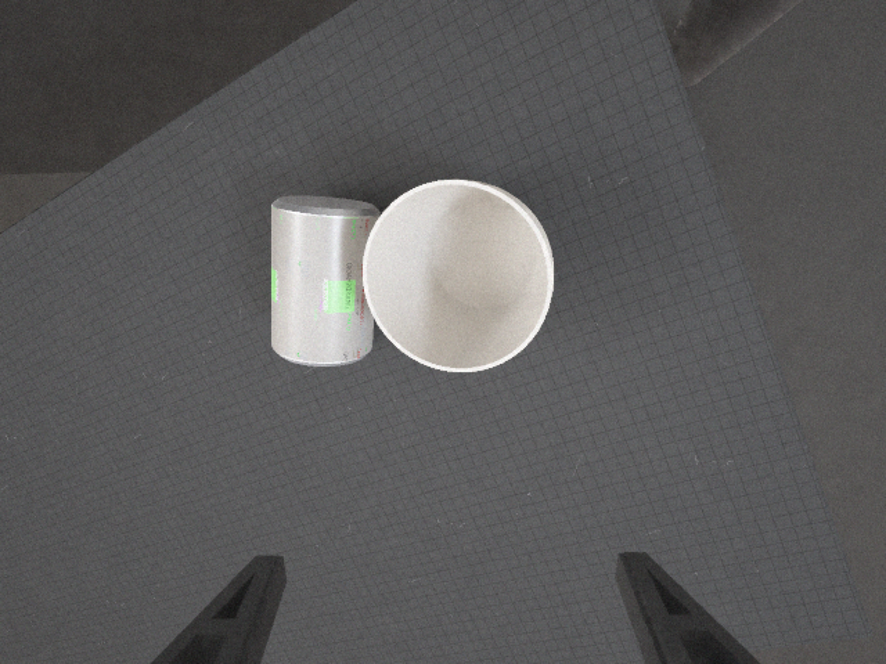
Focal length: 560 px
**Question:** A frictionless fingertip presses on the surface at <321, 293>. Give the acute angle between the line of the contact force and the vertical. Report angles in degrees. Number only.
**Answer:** 23

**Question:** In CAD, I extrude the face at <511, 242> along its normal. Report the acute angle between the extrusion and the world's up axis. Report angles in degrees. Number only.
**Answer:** 0

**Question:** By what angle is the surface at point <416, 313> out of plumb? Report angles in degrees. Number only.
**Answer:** 10

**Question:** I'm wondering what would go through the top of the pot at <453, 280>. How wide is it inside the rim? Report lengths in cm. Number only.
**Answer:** 10.9

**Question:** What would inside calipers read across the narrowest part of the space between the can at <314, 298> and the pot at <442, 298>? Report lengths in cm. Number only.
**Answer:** 1.8

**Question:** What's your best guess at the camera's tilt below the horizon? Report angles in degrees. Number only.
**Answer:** 67

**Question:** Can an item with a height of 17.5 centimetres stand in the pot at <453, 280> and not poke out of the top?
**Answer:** no

